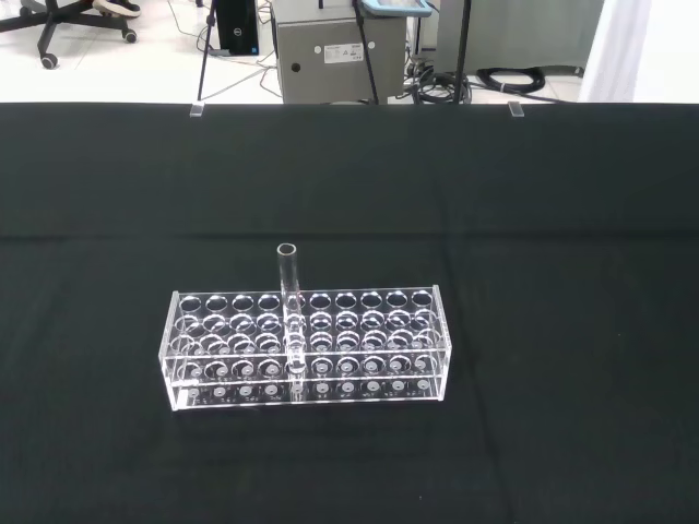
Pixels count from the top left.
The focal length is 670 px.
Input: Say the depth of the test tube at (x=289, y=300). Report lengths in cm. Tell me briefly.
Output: About 58.2 centimeters from the camera.
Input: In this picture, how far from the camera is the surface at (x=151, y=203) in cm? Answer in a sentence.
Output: The surface at (x=151, y=203) sits about 85.1 centimeters away.
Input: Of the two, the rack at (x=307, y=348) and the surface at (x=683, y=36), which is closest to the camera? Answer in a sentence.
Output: The rack at (x=307, y=348) is nearer the lens.
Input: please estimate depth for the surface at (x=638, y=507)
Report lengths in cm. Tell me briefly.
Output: Approximately 54.8 centimeters.
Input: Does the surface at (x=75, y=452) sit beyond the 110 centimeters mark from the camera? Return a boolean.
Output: False
